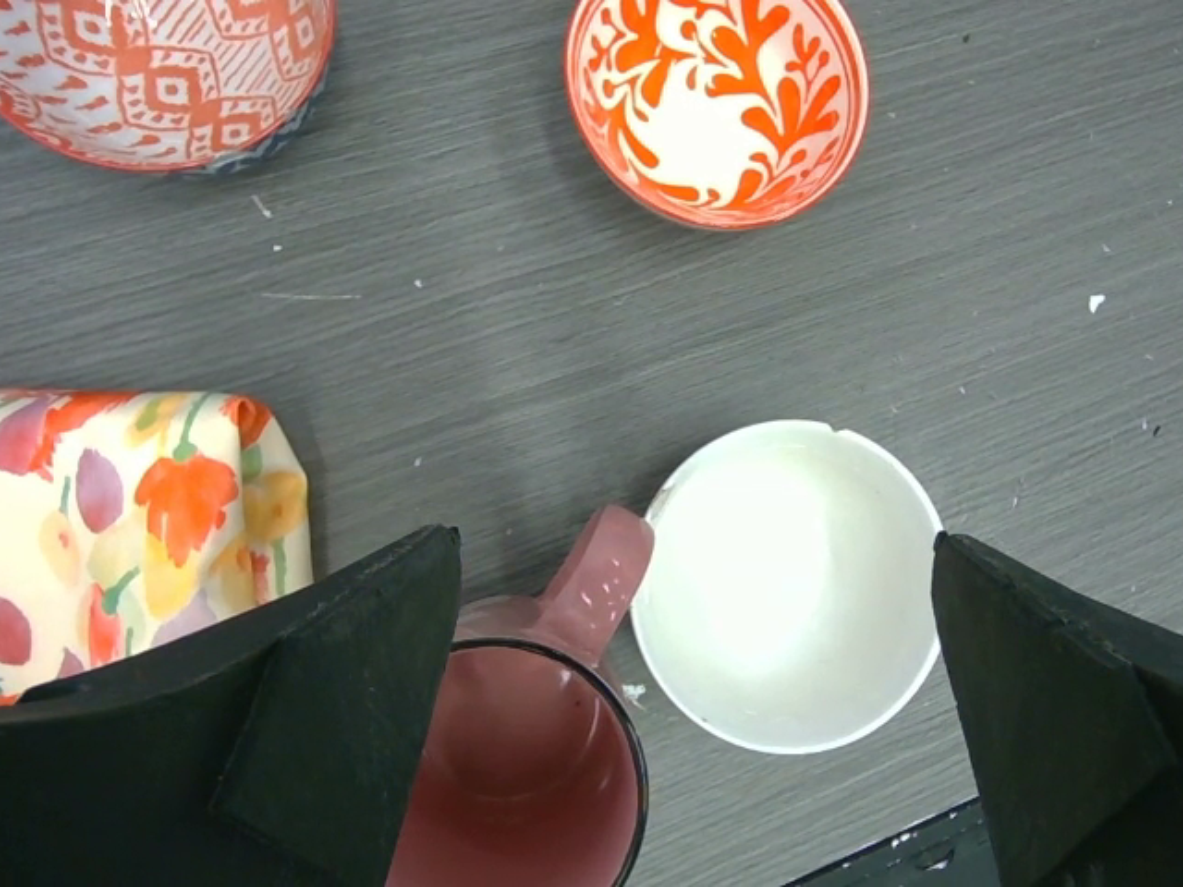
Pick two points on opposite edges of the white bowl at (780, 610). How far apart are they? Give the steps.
Physical span ≈ 11.4 cm
Edge pixels: (782, 753), (787, 422)
Span in pixels = sqrt((787 - 782)^2 + (753 - 422)^2) = 331 px
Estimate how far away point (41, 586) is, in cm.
25.6
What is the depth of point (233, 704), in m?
0.078
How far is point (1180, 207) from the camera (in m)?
0.390
